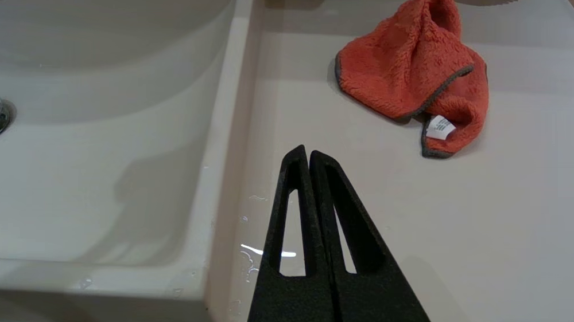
farther one between pixel 115,109 and pixel 42,293:
pixel 115,109
range to pixel 384,152:
11.6 inches
closest to lens, pixel 96,177 or pixel 156,20:
pixel 96,177
pixel 168,191 distance from viewpoint:
11.8 inches
pixel 293,97 camera range:
12.9 inches
pixel 115,109 to pixel 293,97 straight line:
7.2 inches
dist pixel 96,177 to pixel 42,293:
6.2 inches
